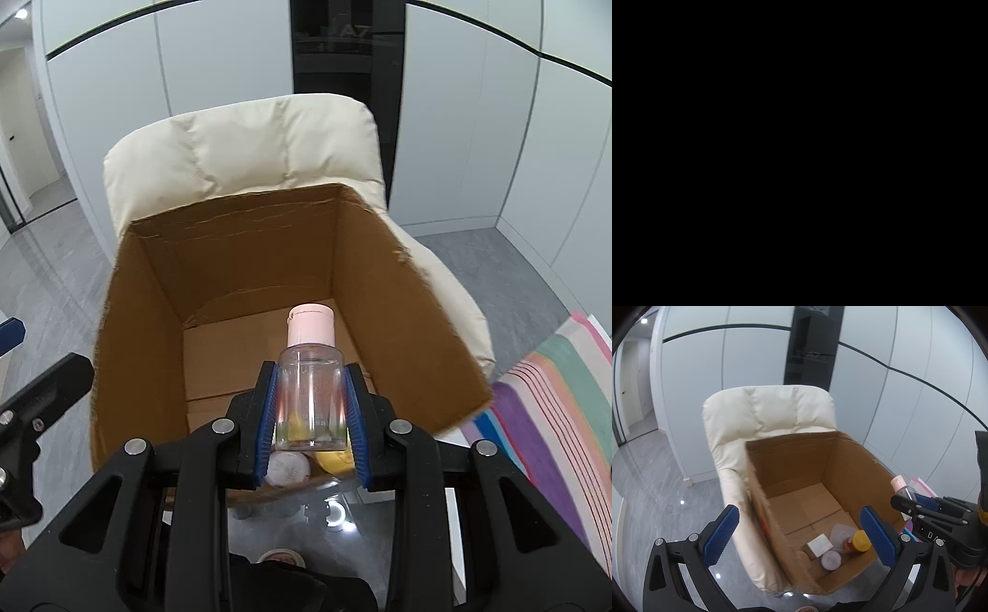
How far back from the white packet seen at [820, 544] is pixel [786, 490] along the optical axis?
Roughly 0.160 m farther from the camera.
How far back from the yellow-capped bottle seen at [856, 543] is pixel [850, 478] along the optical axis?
Roughly 0.128 m farther from the camera.
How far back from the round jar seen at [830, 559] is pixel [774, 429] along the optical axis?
Roughly 0.211 m farther from the camera.
